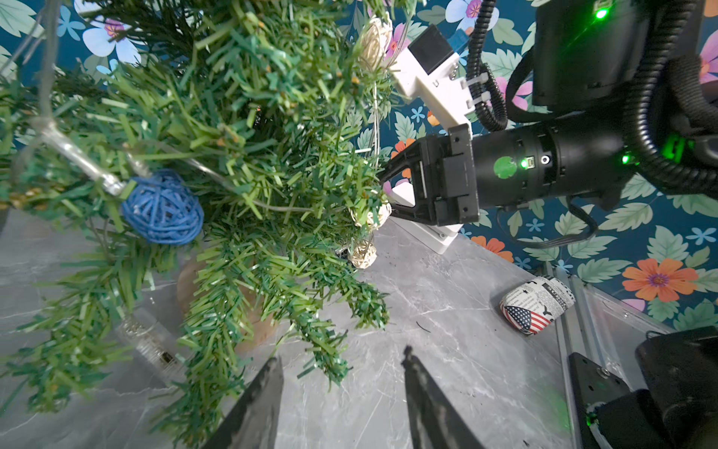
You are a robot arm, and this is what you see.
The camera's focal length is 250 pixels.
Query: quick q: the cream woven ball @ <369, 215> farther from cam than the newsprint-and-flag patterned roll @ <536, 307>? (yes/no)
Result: no
